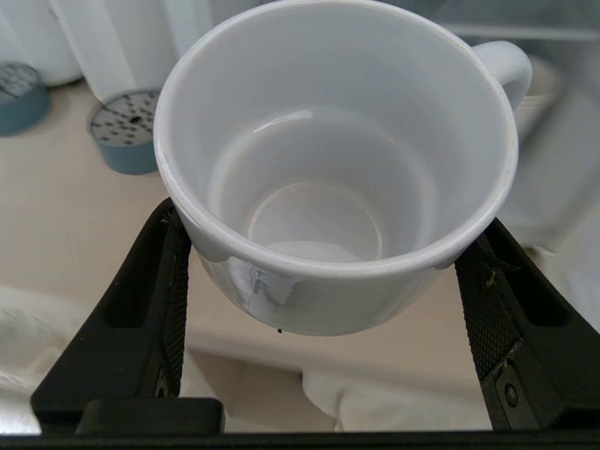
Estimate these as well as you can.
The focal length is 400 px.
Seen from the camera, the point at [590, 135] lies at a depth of 33.8 centimeters.
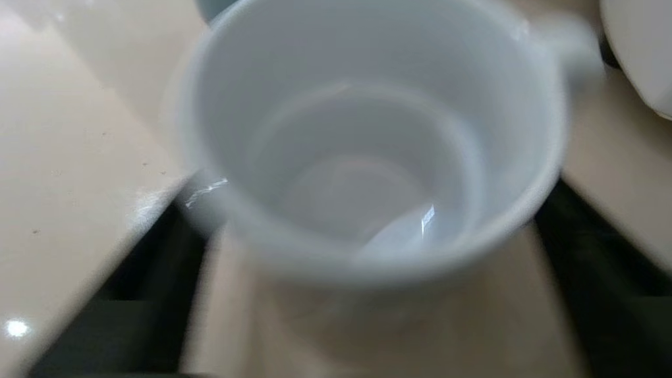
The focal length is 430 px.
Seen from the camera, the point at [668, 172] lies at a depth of 16.1 centimeters.
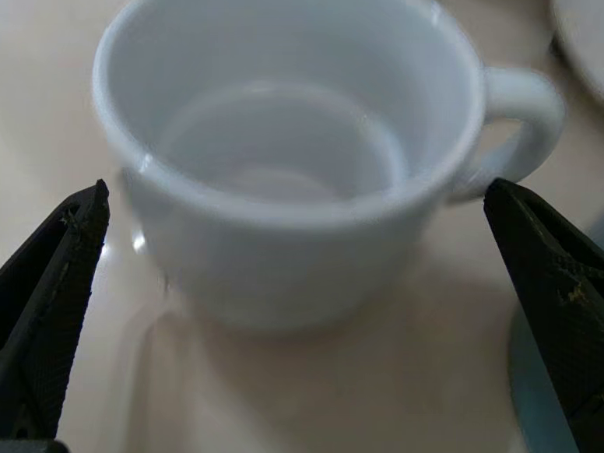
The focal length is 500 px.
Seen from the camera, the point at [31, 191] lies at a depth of 17.4 centimeters.
